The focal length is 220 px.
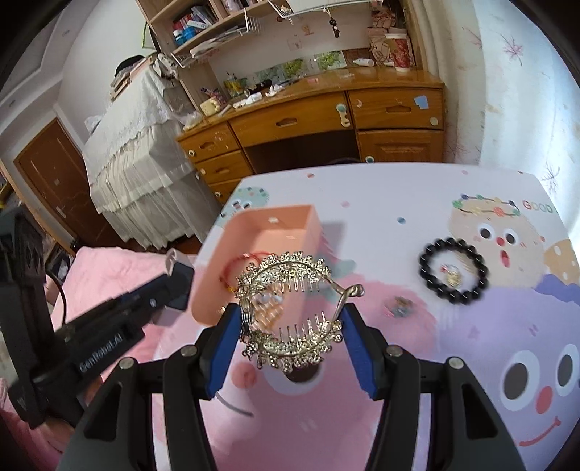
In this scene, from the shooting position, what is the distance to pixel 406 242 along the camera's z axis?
255mm

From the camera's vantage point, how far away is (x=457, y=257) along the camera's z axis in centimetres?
21.5

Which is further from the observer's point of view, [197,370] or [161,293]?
[161,293]

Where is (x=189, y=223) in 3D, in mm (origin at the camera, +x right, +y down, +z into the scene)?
(-615, -159, 1243)

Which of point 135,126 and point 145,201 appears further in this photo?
point 145,201

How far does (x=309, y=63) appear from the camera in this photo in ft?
2.940

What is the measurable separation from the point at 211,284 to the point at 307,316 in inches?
5.25

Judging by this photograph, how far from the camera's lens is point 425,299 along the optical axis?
20.5 centimetres

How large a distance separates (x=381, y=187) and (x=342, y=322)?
0.908 feet

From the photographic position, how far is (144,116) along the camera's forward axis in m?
0.848

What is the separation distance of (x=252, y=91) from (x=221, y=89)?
0.351m

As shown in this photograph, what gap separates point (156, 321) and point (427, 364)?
0.550 ft

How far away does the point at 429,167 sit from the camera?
31.8 cm

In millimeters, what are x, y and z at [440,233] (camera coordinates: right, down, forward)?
(194, -21, 242)

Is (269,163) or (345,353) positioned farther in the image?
(269,163)

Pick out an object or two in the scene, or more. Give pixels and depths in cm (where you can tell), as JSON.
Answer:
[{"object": "table", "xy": [417, 203], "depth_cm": 28.4}, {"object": "black beaded bracelet", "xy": [453, 272]}, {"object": "gold crystal-studded tiara comb", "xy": [286, 290], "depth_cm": 13.6}]

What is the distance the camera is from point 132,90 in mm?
789

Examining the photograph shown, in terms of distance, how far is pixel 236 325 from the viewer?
0.105m
